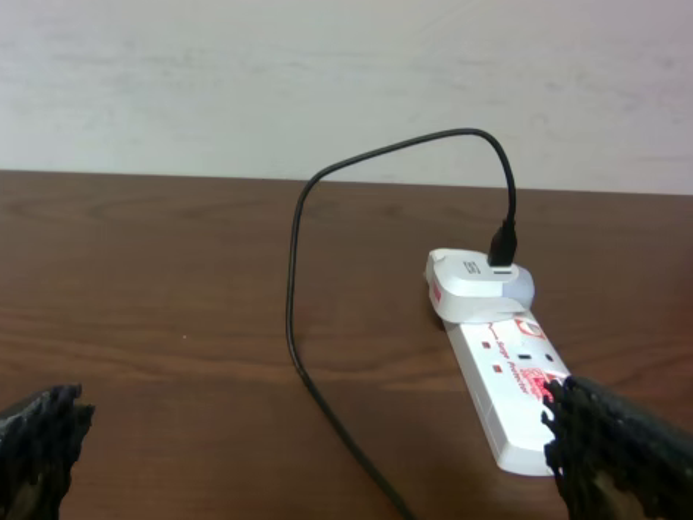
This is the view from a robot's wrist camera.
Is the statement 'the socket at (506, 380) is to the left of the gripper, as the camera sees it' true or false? false
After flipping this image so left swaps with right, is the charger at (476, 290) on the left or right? left
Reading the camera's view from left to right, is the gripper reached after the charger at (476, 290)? no
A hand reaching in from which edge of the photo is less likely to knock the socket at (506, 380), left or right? left
